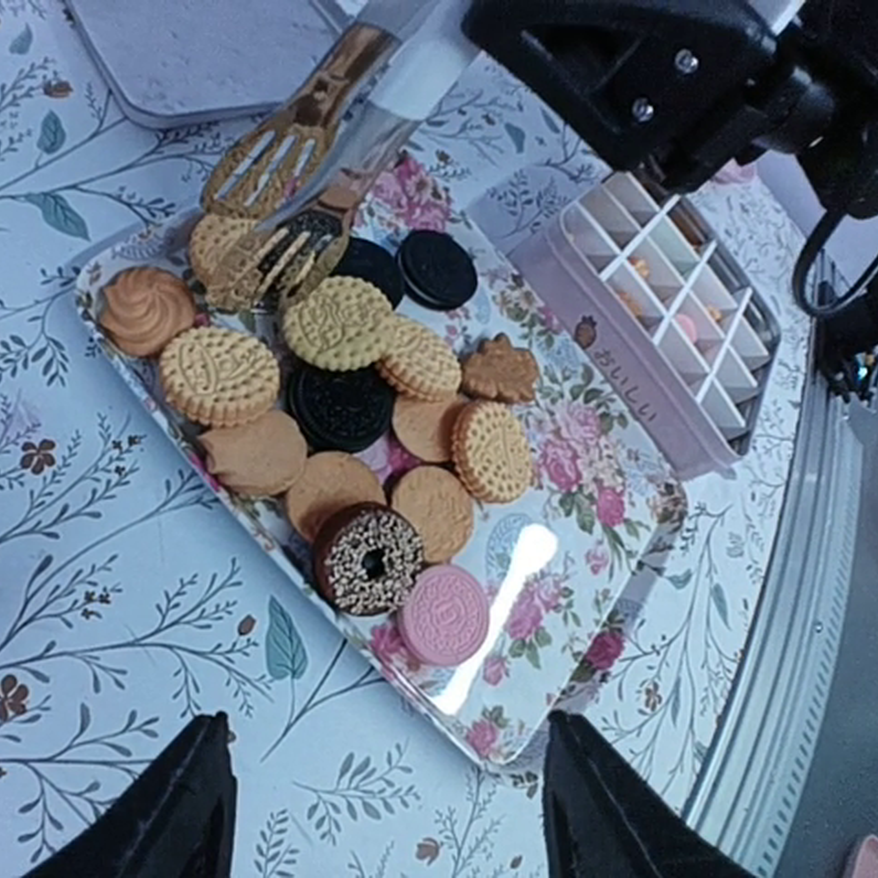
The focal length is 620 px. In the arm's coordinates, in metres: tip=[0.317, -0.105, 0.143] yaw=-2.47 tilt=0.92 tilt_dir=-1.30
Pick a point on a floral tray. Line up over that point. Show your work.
Floral tray: pixel (553, 556)
Spot straight below the gripper: (217, 696)
Error right in the picture ≈ 0.163 m
Error up in the picture ≈ 0.066 m
Picture right, in the arm's axes = (cos(yaw), sin(yaw)) = (cos(-2.47), sin(-2.47)) = (-0.783, -0.622)
Picture up, in the arm's axes = (-sin(yaw), cos(yaw)) = (0.622, -0.783)
Move = error right × picture right + error up × picture up = 0.163 × (-0.783, -0.622) + 0.066 × (0.622, -0.783) = (-0.087, -0.153) m
New position = tip + move = (0.317, -0.105) + (-0.087, -0.153) = (0.230, -0.258) m
Length of the move = √((-0.087)² + (-0.153)²) = 0.176 m
Lined up before the move (within 0.02 m)? 0.176 ≥ 0.02, so no
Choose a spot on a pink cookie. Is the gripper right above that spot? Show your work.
Pink cookie: pixel (443, 621)
Spot straight below the gripper: (217, 696)
Error right in the picture ≈ 0.092 m
Error up in the picture ≈ 0.033 m
Picture right, in the arm's axes = (cos(yaw), sin(yaw)) = (cos(-2.47), sin(-2.47)) = (-0.783, -0.622)
Picture up, in the arm's axes = (-sin(yaw), cos(yaw)) = (0.622, -0.783)
Move = error right × picture right + error up × picture up = 0.092 × (-0.783, -0.622) + 0.033 × (0.622, -0.783) = (-0.052, -0.083) m
New position = tip + move = (0.317, -0.105) + (-0.052, -0.083) = (0.265, -0.188) m
Length of the move = √((-0.052)² + (-0.083)²) = 0.098 m
Lined up (within 0.02 m)? 0.098 ≥ 0.02, so no
